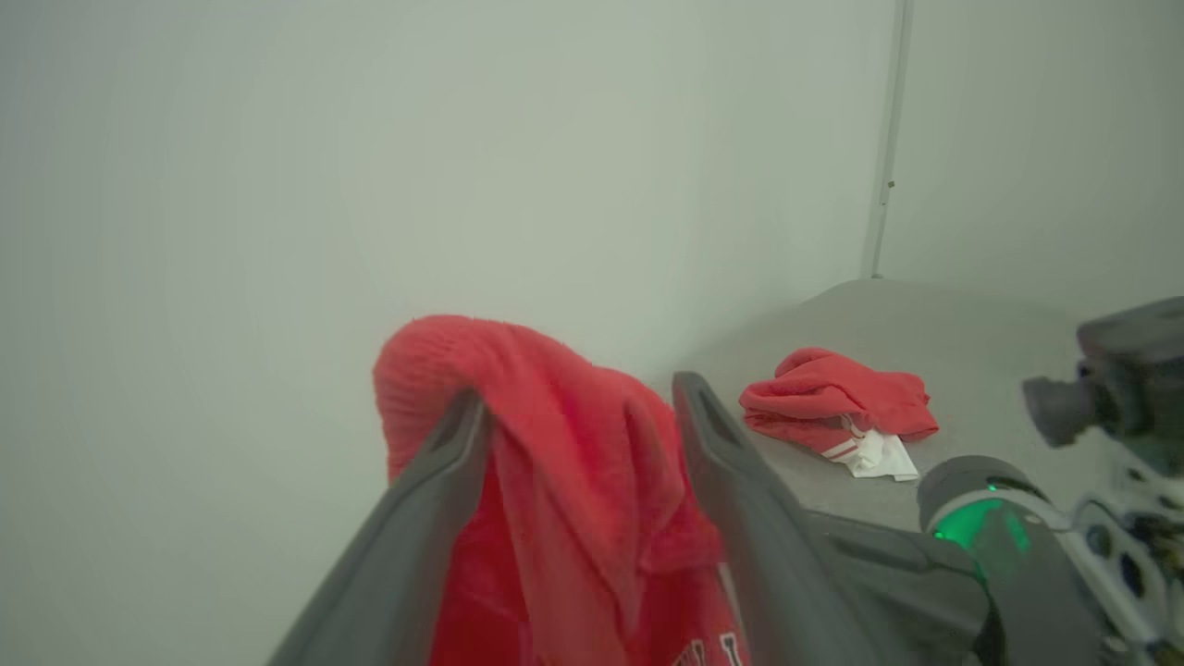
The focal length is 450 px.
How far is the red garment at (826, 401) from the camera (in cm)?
47.4
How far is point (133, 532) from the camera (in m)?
0.41
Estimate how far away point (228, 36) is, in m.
0.36
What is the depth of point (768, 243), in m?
1.13
